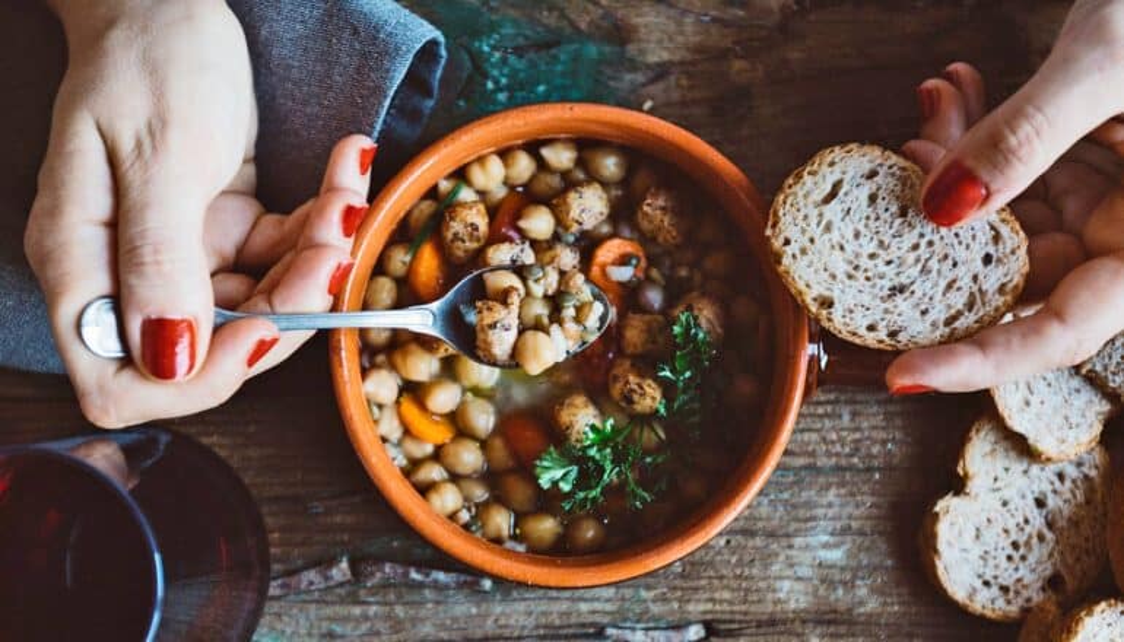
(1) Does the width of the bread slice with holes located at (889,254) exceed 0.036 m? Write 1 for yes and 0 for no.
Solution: 1
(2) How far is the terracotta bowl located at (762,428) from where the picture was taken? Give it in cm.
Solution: 48.8 cm
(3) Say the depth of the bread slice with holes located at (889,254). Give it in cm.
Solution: 48.2 cm
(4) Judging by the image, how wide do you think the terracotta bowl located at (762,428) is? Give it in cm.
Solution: 15.0 cm
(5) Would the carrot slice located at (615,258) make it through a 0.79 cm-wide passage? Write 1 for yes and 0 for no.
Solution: 0
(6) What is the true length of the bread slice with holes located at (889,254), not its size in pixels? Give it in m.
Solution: 0.081 m
